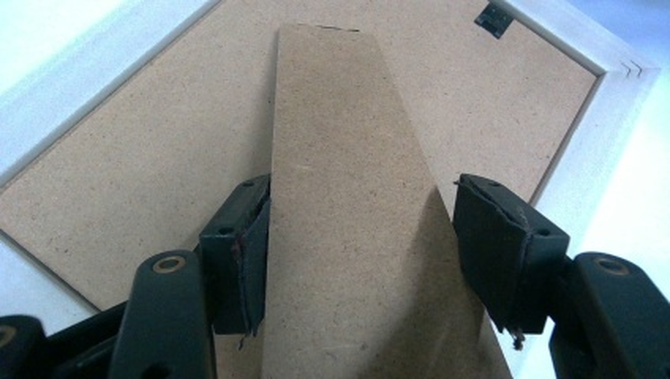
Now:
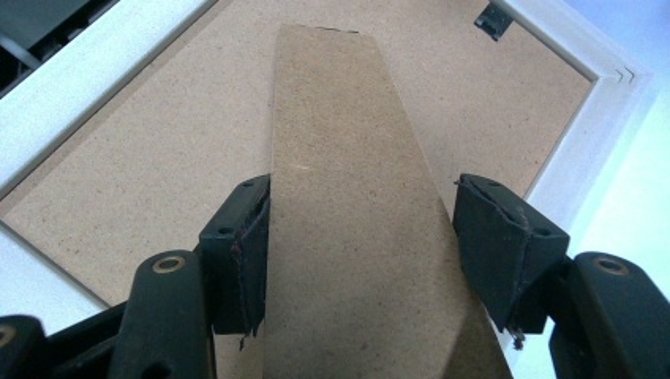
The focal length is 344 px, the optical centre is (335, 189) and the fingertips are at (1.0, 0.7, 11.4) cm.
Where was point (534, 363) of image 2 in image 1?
[535, 362]
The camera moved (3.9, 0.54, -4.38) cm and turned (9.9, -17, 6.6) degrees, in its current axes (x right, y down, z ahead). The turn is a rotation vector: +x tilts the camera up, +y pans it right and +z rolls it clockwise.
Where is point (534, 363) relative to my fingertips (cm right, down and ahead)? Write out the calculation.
Same point in image 1: (535, 362)
Lens distortion: small
With the camera's turn undone = (535, 362) rotated by (-9.9, 17, -6.6) degrees = (785, 472)
Disparity in x = 785 - 534 = 251 px
Pixels from centre = 785 - 335 = 450 px
Depth = (focal length · move right - pixels from centre · move ahead) / disparity = (344 · 3.9 - 450 · (-4.38)) / 251 = (1341.6 - (-1971)) / 251 = 3312.6 / 251 = 13.2 cm
Right of the camera ≈ 7.8 cm
Down from the camera ≈ 6.8 cm
From the fingertips = (right, down, depth) - fingertips = (7.8, 6.8, 13.2) - (1.0, 0.7, 11.4) = (6.8, 6.1, 1.8) cm
Would closing now pinch that exact spot? no
